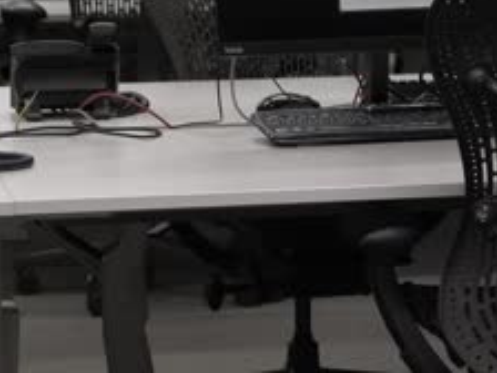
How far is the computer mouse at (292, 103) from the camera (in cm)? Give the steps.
Endpoints: (256, 107), (320, 104)
Real size ≈ 11.9 cm
Size in the image = sqrt((320 - 256)^2 + (107 - 104)^2) = 64 px
Focal length ≈ 1880 px
Distance from the camera = focal length * real size / size in the image = 1880 * 11.9 / 64 = 349.6 cm
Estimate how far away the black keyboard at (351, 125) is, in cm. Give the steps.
Endpoints: (256, 128), (450, 120)
Real size ≈ 32.3 cm
Size in the image = sqrt((450 - 256)^2 + (128 - 120)^2) = 194 px
Distance from the camera = focal length * real size / size in the image = 1880 * 32.3 / 194 = 313.0 cm
